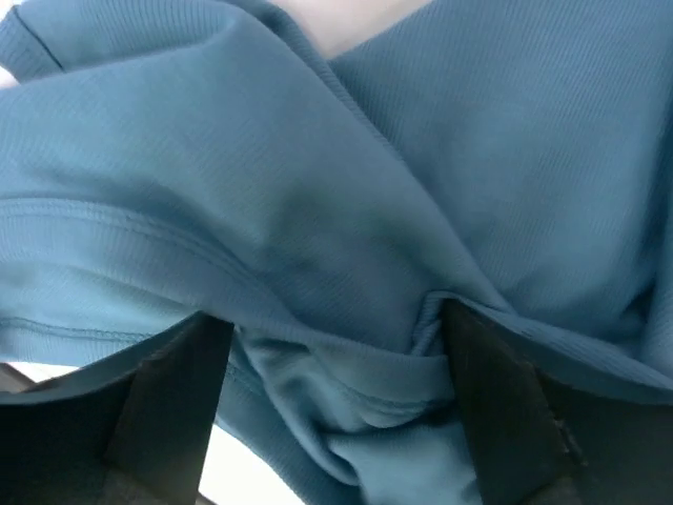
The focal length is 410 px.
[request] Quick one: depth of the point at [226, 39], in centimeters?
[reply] roughly 11 cm
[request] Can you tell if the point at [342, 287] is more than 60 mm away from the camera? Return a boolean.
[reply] true
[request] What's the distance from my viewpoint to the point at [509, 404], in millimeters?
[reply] roughly 85 mm
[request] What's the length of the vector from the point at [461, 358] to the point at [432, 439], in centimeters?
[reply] roughly 3 cm
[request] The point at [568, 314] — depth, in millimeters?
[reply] roughly 144 mm
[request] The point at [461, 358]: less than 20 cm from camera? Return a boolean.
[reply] true
